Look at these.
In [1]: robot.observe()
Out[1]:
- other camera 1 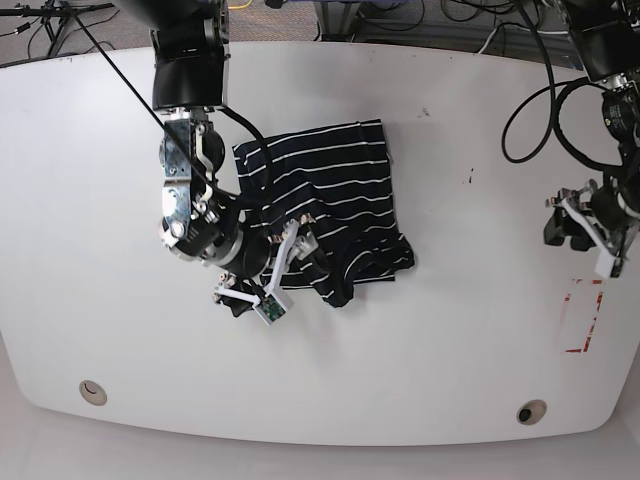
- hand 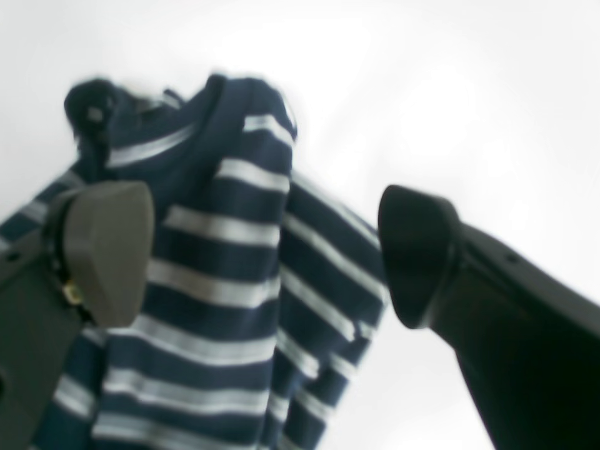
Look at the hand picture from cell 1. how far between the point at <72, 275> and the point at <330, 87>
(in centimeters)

Estimated: 25.1 cm.

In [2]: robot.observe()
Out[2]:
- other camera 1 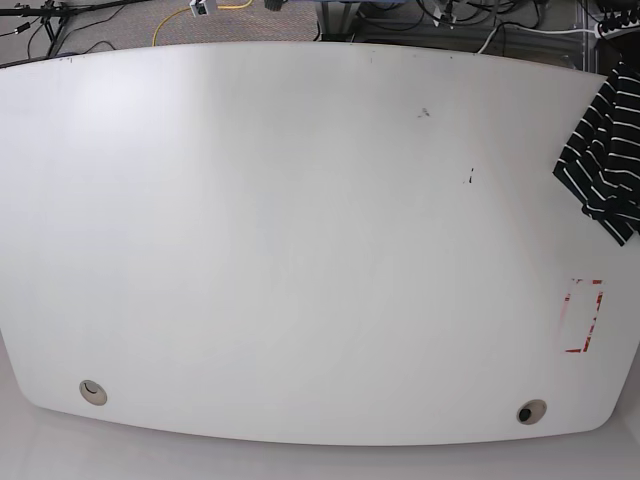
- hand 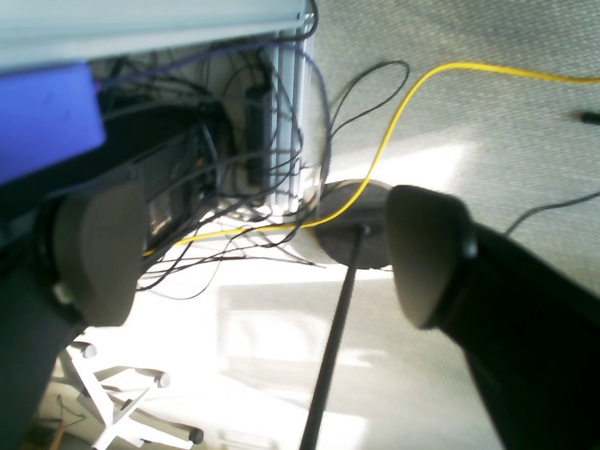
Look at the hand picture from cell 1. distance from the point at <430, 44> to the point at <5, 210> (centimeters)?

approx 35.2 cm

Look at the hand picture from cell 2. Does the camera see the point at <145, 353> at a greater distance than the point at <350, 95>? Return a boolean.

true

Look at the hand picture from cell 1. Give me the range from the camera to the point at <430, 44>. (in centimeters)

Looks like 30.0 cm.

